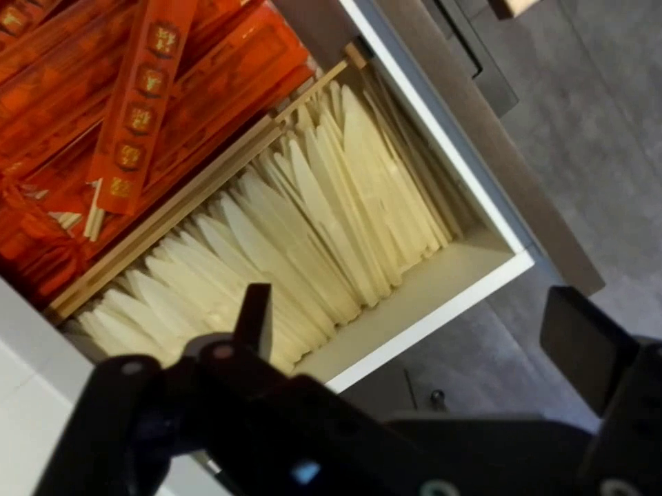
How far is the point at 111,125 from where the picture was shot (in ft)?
1.132

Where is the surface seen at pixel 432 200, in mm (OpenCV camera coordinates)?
(77, -36, 394)

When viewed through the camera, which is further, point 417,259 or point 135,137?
point 417,259

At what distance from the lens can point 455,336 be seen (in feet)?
4.168

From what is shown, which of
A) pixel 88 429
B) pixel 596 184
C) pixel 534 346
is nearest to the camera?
pixel 88 429

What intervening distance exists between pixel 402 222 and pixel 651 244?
110.7 cm

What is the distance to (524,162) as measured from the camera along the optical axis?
0.304 meters

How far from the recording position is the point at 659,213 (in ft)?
4.001

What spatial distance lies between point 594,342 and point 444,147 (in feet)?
0.666

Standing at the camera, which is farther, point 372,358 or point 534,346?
point 534,346

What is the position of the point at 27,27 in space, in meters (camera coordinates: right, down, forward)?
(-0.198, -0.144, 0.323)

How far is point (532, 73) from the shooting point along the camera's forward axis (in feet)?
3.648

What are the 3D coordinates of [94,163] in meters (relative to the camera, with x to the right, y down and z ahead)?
(-0.170, -0.061, 0.356)

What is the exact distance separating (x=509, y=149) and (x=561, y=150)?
38.23 inches

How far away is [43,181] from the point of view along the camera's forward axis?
0.366 meters

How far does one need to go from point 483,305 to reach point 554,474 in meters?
1.213

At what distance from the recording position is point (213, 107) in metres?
0.351

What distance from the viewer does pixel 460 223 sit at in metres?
0.405

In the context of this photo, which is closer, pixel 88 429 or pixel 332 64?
pixel 88 429

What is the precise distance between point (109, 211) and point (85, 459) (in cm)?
31.9

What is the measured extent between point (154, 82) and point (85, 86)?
0.052m

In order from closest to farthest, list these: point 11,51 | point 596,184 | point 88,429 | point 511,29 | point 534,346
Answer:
point 88,429, point 11,51, point 511,29, point 596,184, point 534,346

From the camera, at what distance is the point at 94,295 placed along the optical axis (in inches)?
15.19
